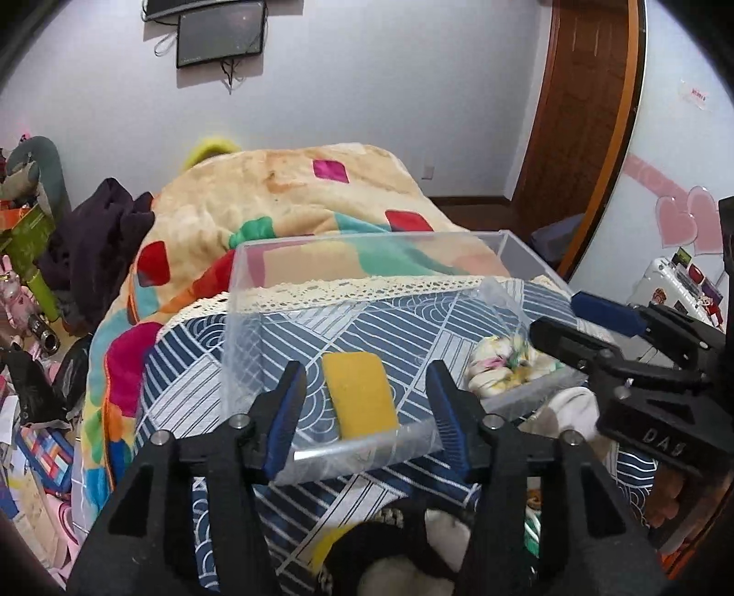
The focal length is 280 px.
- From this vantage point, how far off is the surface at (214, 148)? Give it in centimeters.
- ~105.2 cm
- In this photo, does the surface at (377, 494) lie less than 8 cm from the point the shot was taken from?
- no
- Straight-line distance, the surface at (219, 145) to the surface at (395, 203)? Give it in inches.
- ~40.2 in
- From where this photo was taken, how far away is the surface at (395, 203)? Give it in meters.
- ~0.590 m
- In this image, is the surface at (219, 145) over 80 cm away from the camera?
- yes
